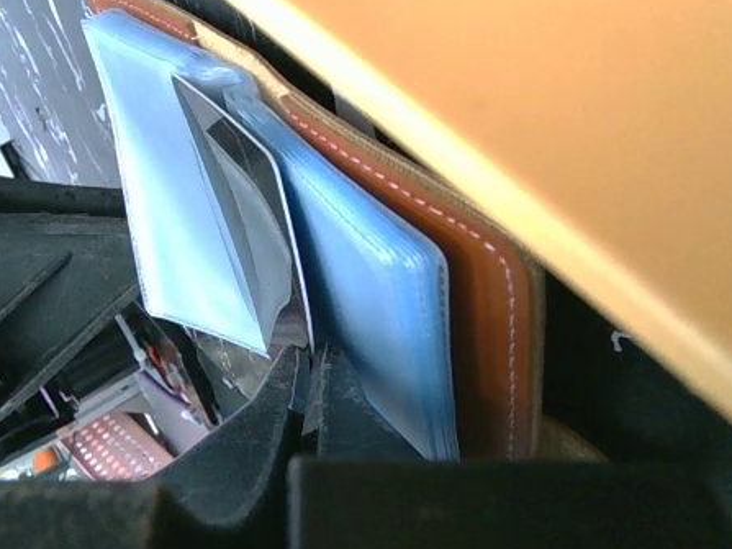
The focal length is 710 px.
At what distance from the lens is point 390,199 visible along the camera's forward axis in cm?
10.9

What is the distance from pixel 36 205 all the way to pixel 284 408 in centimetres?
16.6

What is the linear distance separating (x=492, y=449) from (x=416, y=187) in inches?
1.75

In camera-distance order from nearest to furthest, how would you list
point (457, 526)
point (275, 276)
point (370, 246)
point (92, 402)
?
point (457, 526)
point (370, 246)
point (275, 276)
point (92, 402)

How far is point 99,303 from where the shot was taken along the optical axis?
223mm

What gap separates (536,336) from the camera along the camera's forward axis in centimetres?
10.0

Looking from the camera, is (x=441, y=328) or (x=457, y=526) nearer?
(x=457, y=526)

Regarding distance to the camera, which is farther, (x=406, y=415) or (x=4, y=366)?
(x=4, y=366)

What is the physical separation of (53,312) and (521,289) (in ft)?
0.569

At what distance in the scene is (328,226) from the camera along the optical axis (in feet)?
0.376

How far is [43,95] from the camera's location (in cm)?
37.4

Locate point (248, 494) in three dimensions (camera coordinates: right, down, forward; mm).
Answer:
(-12, 22, 72)

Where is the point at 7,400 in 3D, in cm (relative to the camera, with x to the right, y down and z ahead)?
(-11.2, 3.9, 21.8)

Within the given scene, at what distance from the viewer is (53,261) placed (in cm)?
21.6

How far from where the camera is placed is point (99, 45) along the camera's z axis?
0.546ft

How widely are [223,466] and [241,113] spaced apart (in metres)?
0.071

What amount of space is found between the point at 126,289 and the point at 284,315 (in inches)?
3.56

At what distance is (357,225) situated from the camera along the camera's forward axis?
0.107 meters

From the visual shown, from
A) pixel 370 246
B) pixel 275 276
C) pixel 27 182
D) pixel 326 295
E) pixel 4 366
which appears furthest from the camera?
pixel 27 182

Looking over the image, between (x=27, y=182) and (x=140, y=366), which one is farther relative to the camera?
(x=140, y=366)

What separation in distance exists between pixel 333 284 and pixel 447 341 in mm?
25

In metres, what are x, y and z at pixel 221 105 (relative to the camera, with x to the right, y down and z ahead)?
(-0.028, -0.032, 0.136)

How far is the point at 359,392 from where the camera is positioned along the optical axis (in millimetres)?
112
